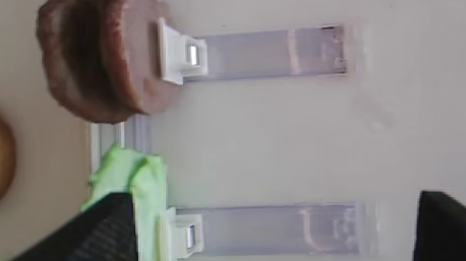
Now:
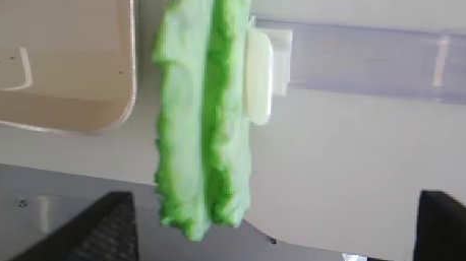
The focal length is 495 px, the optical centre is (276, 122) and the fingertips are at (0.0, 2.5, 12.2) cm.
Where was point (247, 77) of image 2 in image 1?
[156, 245]
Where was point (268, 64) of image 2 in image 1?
[169, 235]
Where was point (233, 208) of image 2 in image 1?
out of view
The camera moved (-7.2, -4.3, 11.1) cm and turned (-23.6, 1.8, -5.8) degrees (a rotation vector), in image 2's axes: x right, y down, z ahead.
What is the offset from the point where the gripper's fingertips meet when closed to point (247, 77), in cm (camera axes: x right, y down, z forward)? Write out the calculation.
Match in image 1: (156, 245)
Lens distortion: small
With the camera's turn undone = (156, 245) rotated by (23.6, -1.8, 5.8) degrees = (139, 25)
Parallax in x = 139 - 247 = -108 px
Pixels from centre = 139 - 276 = -137 px
Depth = (focal length * move right - pixels from centre * move ahead) / parallax = (495 * (-7.2) - (-137) * 11.1) / (-108) = (-3564 - (-1520.7)) / (-108) = -2043.3 / (-108) = 18.9 cm
Right of the camera = (x - centre x) * depth / focal length = (247 - 276) * 18.9 / 495 = -1.1 cm
Down from the camera = (y - centre y) * depth / focal length = (77 - 122) * 18.9 / 495 = -1.7 cm
Offset = (right, down, depth) - fingertips = (-1.1, -1.7, 18.9) - (0.0, 2.5, 12.2) = (-1.1, -4.2, 6.7) cm
Is that point where the fingertips would close? no
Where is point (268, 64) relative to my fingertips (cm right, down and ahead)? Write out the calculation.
Match in image 1: (169, 235)
Lens distortion: small
With the camera's turn undone = (169, 235) rotated by (23.6, -1.8, 5.8) degrees = (152, 16)
Parallax in x = 152 - 268 = -116 px
Pixels from centre = 152 - 276 = -124 px
Depth = (focal length * move right - pixels from centre * move ahead) / parallax = (495 * (-7.2) - (-124) * 11.1) / (-116) = (-3564 - (-1376.4)) / (-116) = -2187.6 / (-116) = 18.9 cm
Right of the camera = (x - centre x) * depth / focal length = (268 - 276) * 18.9 / 495 = -0.3 cm
Down from the camera = (y - centre y) * depth / focal length = (64 - 122) * 18.9 / 495 = -2.2 cm
Offset = (right, down, depth) - fingertips = (-0.3, -2.2, 18.9) - (0.0, 2.5, 12.2) = (-0.3, -4.7, 6.7) cm
Is that point where the fingertips would close? no
